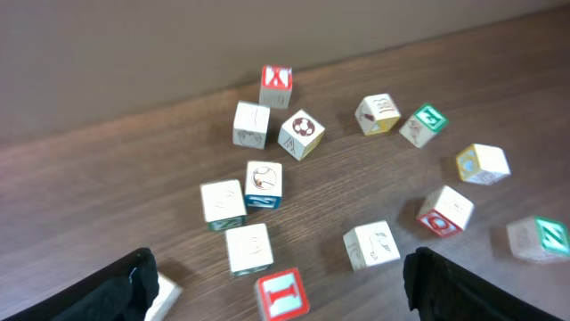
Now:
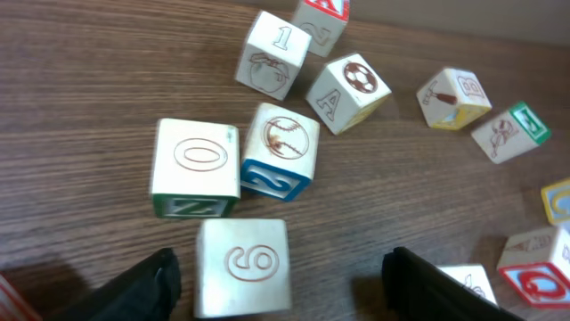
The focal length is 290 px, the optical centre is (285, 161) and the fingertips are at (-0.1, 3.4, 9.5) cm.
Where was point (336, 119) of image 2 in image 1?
[296, 152]
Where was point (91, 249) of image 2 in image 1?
[185, 253]
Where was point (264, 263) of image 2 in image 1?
[256, 245]
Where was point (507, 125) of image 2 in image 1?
[415, 123]
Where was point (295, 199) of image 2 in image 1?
[280, 206]
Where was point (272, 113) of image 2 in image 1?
[255, 166]
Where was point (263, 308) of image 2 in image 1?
[259, 264]
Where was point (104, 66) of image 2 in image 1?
[163, 159]
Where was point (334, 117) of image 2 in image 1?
[295, 151]
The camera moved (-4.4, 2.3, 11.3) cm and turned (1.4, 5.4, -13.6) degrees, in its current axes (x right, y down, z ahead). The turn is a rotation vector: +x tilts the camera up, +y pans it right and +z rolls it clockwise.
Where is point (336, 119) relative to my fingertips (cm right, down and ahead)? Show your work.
Same point in image 1: (296, 152)
Lens distortion: small
With the camera's turn undone = (296, 152) rotated by (-1.4, -5.4, 13.6) degrees = (270, 159)
Disparity in x = 270 - 336 = -66 px
Pixels from centre = 270 - 285 = -15 px
Depth = (focal length × move right - pixels from centre × move ahead) / disparity = (290 × (-4.4) - (-15) × 11.3) / (-66) = (-1276 - (-169.5)) / (-66) = -1106.5 / (-66) = 16.8 cm
Right of the camera = (x - centre x) × depth / focal length = (336 - 285) × 16.8 / 290 = 3.0 cm
Down from the camera = (y - centre y) × depth / focal length = (119 - 161) × 16.8 / 290 = -2.4 cm
Offset = (right, down, depth) - fingertips = (3.0, -2.4, 16.8) - (-0.1, 3.4, 9.5) = (3.1, -5.8, 7.3) cm
Would closing now pinch that exact spot? no
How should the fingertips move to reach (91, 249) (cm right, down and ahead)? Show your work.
Same point in image 1: (185, 253)
Lens distortion: small
With the camera's turn undone = (185, 253) rotated by (-1.4, -5.4, 13.6) degrees = (132, 234)
Disparity in x = 132 - 91 = 41 px
Pixels from centre = 132 - 285 = -153 px
Depth = (focal length × move right - pixels from centre × move ahead) / disparity = (290 × (-4.4) - (-153) × 11.3) / 41 = (-1276 - (-1728.9)) / 41 = 452.9 / 41 = 11.0 cm
Right of the camera ≈ -7.5 cm
Down from the camera ≈ 3.4 cm
Offset = (right, down, depth) - fingertips = (-7.5, 3.4, 11.0) - (-0.1, 3.4, 9.5) = (-7.4, 0.0, 1.5) cm
Would closing now pinch that exact spot? no
